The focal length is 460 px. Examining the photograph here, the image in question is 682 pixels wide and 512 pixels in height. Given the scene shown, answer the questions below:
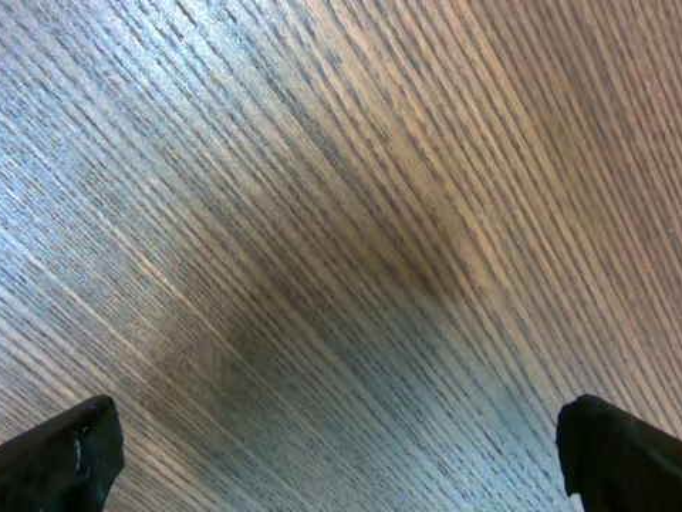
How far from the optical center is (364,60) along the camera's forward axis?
0.324ft

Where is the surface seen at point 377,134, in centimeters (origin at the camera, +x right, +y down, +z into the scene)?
(0.8, -2.7, 10.3)

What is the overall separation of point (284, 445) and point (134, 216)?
6.7cm

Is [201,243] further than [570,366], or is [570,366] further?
[570,366]

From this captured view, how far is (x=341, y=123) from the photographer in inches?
3.97

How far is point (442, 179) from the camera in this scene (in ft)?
0.353

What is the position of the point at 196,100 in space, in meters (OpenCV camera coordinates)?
(-0.030, -0.032, 0.095)

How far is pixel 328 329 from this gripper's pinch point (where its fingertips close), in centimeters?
2.4

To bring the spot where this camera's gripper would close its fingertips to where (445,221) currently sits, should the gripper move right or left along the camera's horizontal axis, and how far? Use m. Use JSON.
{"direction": "right", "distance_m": 0.024}

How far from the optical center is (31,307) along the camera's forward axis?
100 millimetres

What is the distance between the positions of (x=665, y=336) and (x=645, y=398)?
2.0 cm

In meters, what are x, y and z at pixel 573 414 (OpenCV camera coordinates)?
(0.047, 0.032, 0.093)

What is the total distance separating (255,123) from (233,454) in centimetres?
8.0

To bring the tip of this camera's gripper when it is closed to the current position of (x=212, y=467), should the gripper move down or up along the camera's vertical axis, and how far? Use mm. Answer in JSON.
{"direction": "down", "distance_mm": 19}

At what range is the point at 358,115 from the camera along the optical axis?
3.98 inches

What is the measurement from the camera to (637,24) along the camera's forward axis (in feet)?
0.348

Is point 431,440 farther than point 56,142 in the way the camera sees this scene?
Yes

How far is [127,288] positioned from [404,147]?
0.069 m

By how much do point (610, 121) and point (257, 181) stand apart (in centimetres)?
8.6

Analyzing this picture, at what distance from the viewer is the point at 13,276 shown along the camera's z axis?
98mm

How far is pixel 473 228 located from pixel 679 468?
62 millimetres

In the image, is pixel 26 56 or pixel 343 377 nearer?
pixel 26 56

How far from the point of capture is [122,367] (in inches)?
4.18

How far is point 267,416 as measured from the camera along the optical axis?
0.115m

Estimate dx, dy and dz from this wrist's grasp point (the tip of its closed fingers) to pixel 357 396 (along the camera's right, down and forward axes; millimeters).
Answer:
(3, 2, 22)
